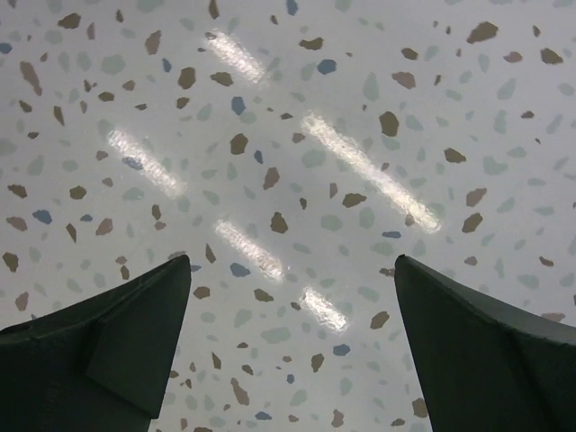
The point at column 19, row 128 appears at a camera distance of 315 mm.
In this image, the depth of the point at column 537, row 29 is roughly 283 mm.
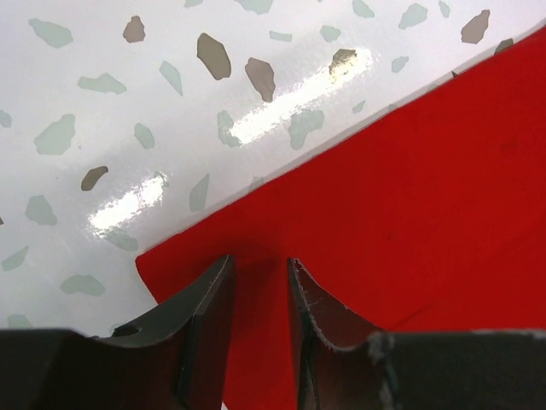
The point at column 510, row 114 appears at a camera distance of 178 mm.
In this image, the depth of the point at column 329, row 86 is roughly 159 mm.
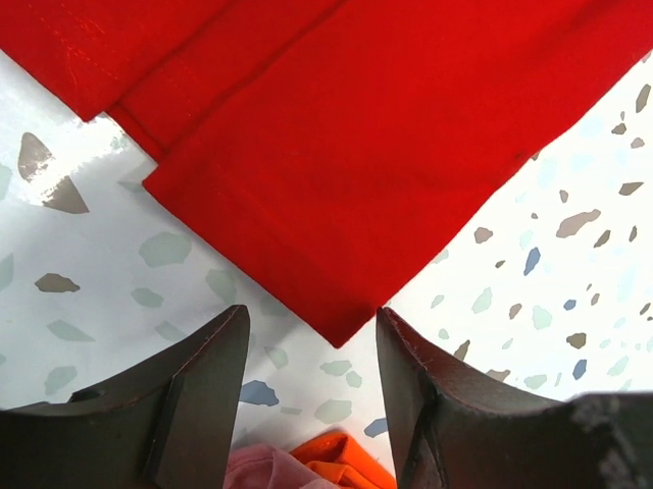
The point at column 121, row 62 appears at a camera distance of 119 mm.
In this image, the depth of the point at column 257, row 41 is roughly 131 mm.
